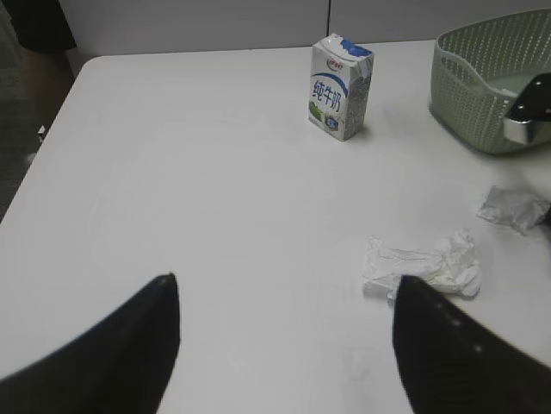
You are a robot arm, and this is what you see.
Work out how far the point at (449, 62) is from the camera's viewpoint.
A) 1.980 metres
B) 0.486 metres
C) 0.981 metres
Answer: B
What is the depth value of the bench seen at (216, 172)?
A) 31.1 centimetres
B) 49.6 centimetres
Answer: B
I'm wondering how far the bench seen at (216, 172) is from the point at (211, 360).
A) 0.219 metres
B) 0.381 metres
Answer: A
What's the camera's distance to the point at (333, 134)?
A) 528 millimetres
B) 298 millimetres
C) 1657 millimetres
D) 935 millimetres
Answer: A
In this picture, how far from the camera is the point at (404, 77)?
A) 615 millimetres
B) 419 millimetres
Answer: A
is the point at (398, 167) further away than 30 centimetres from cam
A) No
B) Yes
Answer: B
